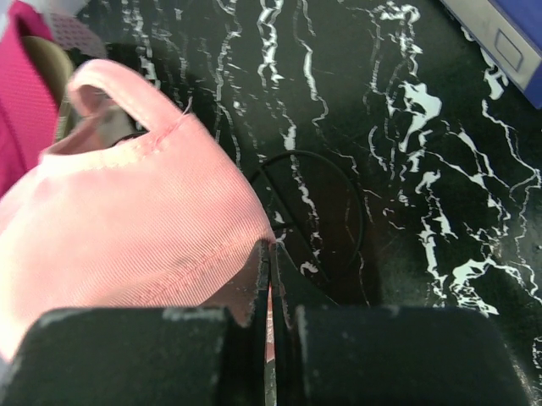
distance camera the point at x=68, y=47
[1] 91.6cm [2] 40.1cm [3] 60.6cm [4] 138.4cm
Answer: 2
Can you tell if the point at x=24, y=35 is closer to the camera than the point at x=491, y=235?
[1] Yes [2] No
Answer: 2
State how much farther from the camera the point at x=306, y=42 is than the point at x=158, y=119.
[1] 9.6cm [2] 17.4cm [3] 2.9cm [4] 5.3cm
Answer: 2
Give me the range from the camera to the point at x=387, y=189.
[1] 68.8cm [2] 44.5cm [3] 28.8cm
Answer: 3
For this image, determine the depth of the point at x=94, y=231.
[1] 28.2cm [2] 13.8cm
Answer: 2
